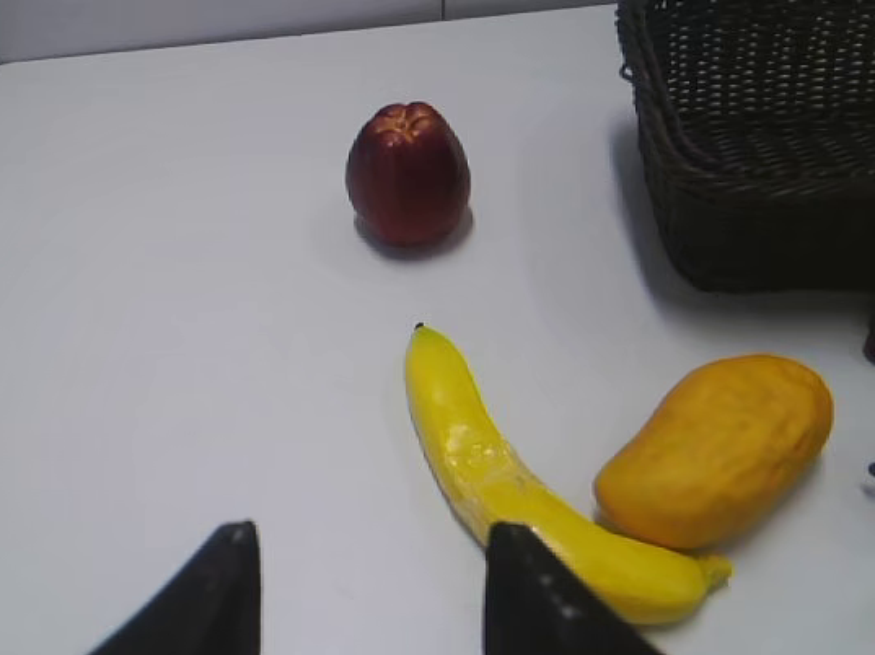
### Would pulling the basket seen at x=778, y=220 to the right bring it closer to the centre of the photo?
No.

### Which side should I shove the basket seen at x=778, y=220 from, right or left, so it slides out of the frame across the more distant side edge?
Right.

